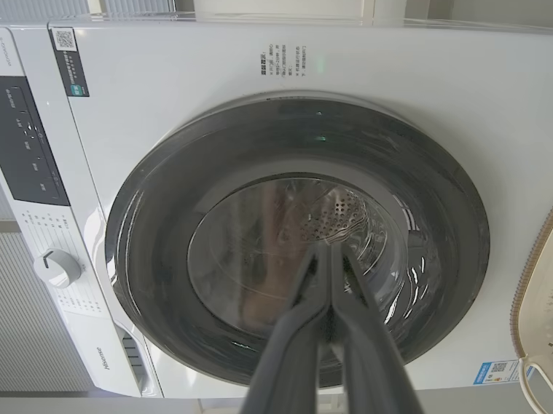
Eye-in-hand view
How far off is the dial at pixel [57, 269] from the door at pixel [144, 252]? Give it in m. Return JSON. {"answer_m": 0.149}
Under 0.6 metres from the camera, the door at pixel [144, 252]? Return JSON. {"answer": true}
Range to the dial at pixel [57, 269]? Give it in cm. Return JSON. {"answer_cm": 49.7}
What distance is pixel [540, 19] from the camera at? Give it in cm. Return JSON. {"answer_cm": 55.5}
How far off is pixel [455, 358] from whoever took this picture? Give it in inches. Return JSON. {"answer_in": 22.0}
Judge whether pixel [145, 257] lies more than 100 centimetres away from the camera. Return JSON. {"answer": false}
